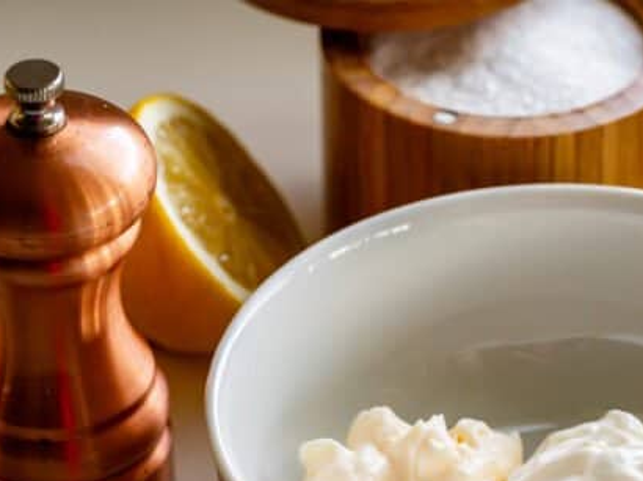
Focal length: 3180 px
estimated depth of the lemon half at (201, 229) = 75 cm
